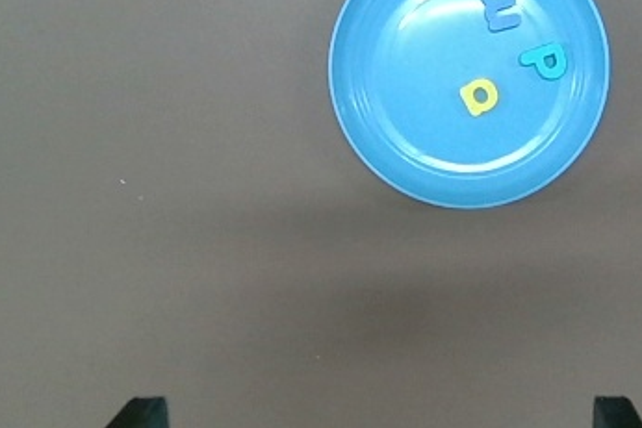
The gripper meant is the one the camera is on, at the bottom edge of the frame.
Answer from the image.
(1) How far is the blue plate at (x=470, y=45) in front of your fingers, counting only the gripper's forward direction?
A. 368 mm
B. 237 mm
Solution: A
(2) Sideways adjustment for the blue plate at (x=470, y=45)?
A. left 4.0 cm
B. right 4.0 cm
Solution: B
